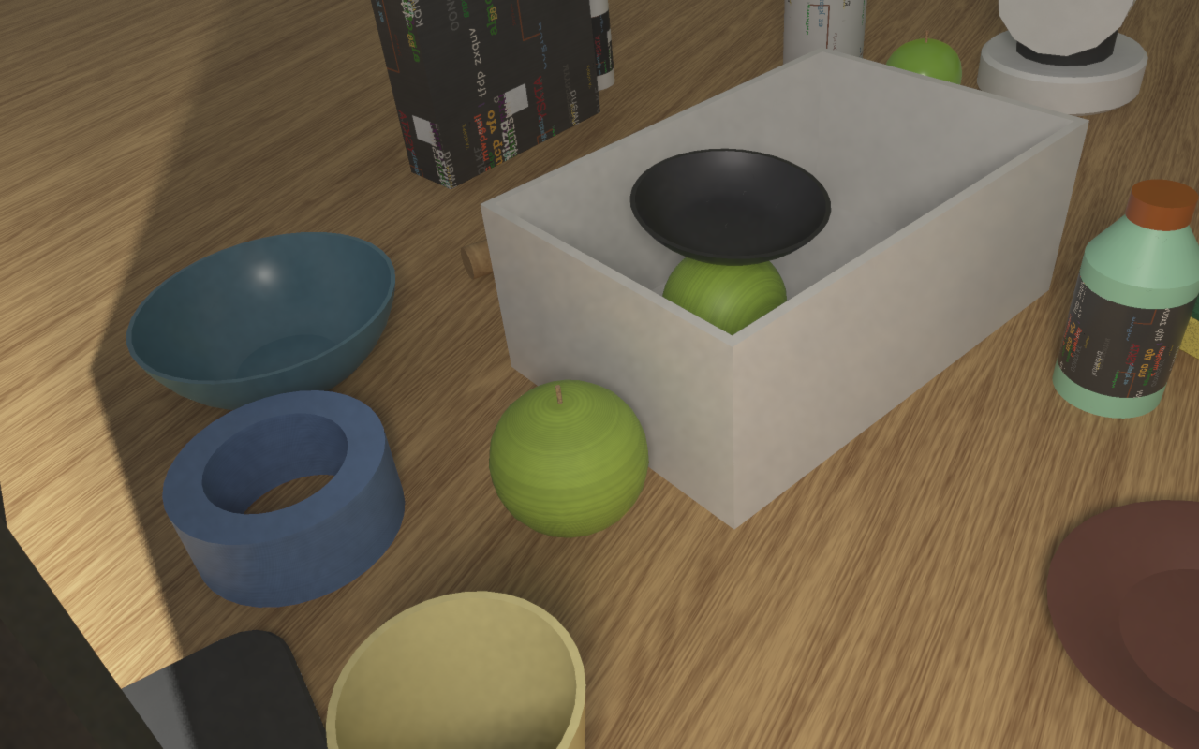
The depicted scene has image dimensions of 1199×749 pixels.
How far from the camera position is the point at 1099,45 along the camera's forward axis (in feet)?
2.69

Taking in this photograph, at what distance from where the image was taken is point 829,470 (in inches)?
20.81

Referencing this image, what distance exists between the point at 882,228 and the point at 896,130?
0.08 meters

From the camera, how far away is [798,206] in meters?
0.58

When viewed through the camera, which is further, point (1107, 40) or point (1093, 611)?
point (1107, 40)

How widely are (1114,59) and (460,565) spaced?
71.9cm

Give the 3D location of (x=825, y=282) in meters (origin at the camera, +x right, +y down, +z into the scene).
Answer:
(0.108, -0.044, 0.460)

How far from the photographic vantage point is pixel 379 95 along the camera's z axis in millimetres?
1020

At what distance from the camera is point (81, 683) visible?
0.970 ft

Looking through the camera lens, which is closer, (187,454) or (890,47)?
(187,454)

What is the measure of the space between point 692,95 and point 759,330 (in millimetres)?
566

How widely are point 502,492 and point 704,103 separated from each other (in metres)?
0.31

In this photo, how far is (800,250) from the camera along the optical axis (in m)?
0.70

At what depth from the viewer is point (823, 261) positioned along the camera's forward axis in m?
0.69

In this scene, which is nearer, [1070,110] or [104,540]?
[104,540]

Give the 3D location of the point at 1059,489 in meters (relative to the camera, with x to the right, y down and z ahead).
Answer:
(0.241, 0.060, 0.502)

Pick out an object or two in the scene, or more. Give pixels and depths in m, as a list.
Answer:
- bottle [1132, 304]: 0.495 m

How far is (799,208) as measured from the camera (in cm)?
57.5
